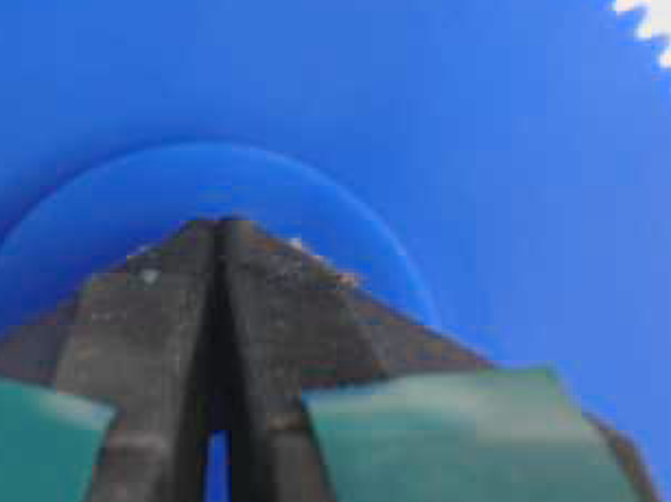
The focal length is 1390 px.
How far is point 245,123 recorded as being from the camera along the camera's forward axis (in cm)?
15.8

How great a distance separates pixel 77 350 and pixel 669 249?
85 mm

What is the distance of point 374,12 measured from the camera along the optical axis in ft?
0.51

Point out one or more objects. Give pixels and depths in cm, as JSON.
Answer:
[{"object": "large gear", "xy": [221, 70], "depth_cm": 14.0}]

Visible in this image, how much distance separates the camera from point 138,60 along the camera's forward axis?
14.4 cm

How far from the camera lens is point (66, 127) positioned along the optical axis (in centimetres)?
13.8

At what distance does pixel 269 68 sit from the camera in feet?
0.47

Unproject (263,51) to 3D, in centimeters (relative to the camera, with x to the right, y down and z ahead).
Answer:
(-0.7, -2.0, 14.0)

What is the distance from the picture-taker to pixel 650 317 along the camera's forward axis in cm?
16.5

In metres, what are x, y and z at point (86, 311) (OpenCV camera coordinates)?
(-0.020, 0.005, 0.112)

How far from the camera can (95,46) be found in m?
0.15

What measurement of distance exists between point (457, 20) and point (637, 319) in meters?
0.04

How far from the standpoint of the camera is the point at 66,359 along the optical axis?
10.2 cm
